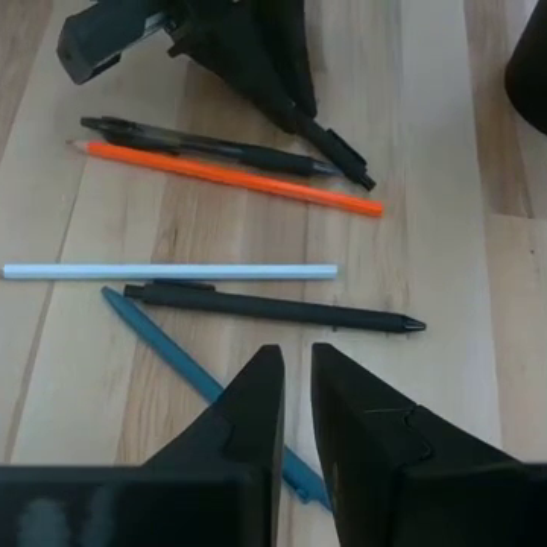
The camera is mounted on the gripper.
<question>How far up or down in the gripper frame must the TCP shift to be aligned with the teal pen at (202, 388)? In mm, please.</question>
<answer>down 70 mm</answer>
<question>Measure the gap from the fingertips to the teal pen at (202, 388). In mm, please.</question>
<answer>122 mm</answer>
